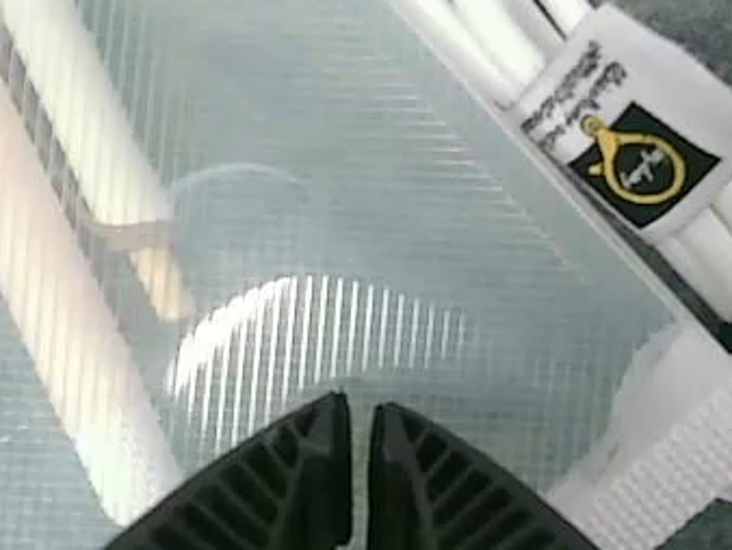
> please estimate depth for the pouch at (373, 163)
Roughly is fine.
Relative to the camera, the pouch at (373, 163) sits at a depth of 0.14 meters.
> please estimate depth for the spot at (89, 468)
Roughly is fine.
Relative to the camera, the spot at (89, 468) sits at a depth of 0.13 meters.
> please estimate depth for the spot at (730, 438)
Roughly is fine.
Relative to the camera, the spot at (730, 438) sits at a depth of 0.12 meters.
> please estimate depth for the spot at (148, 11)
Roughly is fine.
Relative to the camera, the spot at (148, 11) sits at a depth of 0.14 meters.
